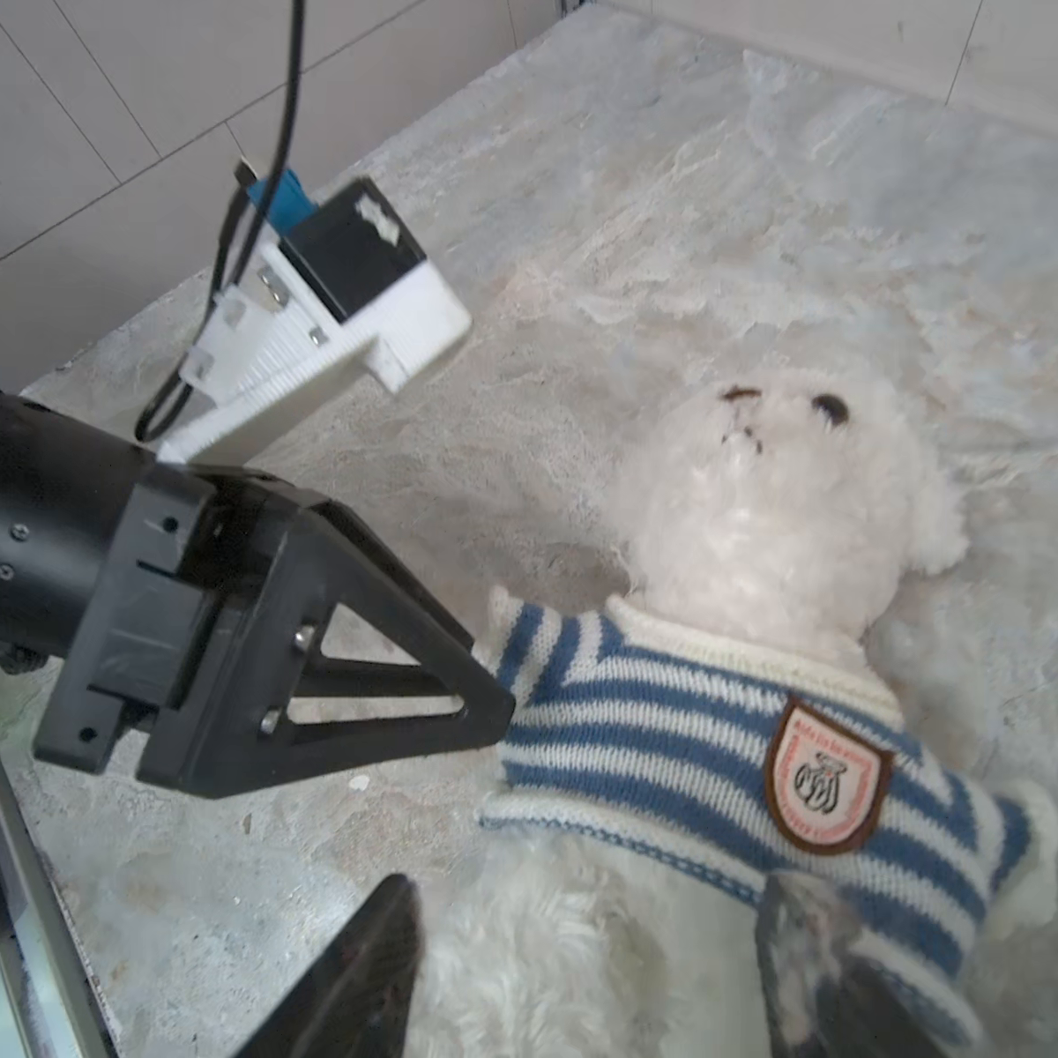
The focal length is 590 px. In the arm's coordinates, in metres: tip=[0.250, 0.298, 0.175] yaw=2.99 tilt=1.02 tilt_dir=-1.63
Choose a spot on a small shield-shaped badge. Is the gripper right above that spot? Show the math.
Small shield-shaped badge: pixel (829, 773)
Going straight down, the gripper lands at: (636, 936)
Gap right in the picture: about 0.061 m
Gap up in the picture: about 0.034 m
Picture right, in the arm's axes = (cos(yaw), sin(yaw)) = (cos(2.99), sin(2.99)) = (-0.989, 0.151)
Picture up, in the arm's axes = (-sin(yaw), cos(yaw)) = (-0.151, -0.989)
Move = gap right * picture right + gap up * picture up = 0.061 * (-0.989, 0.151) + 0.034 * (-0.151, -0.989) = (-0.065, -0.024) m
Target = tip + move = (0.250, 0.298) + (-0.065, -0.024) = (0.185, 0.274) m
Length of the move = sqrt((-0.065)^2 + (-0.024)^2) = 0.069 m
Lined up (within 0.02 m)? 0.069 >= 0.02, so no
